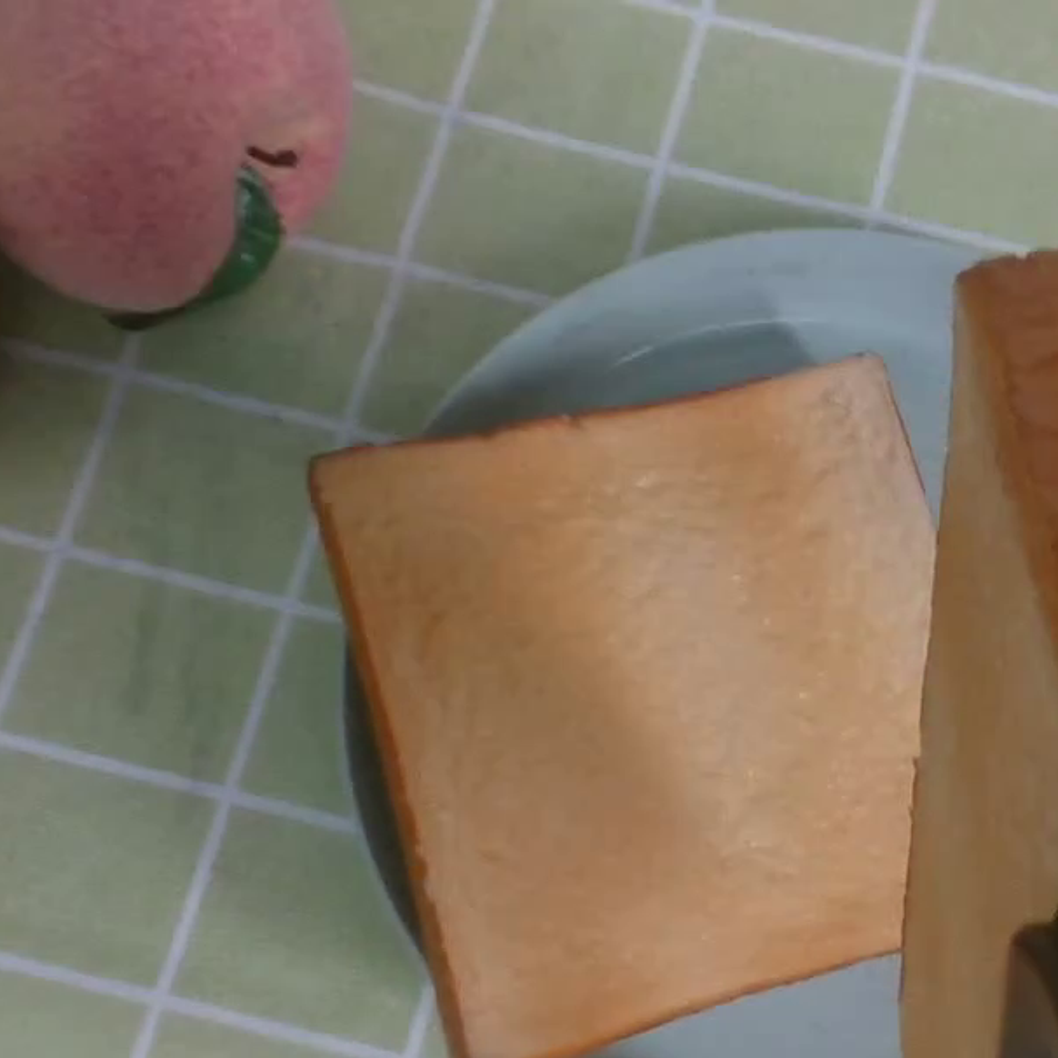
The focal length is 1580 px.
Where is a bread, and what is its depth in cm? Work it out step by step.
Pixel: (632, 578)
Opposite edges: (598, 413), (741, 993)
Apparent span = √((741 − 598)² + (993 − 413)²) = 597 px
Real span ≈ 10.9 cm
Distance = focal length × real span ÷ apparent span = 1580 × 10.9 ÷ 597 = 28.8 cm
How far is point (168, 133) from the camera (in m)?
0.281
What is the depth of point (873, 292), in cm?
33.2
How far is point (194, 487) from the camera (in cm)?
33.0
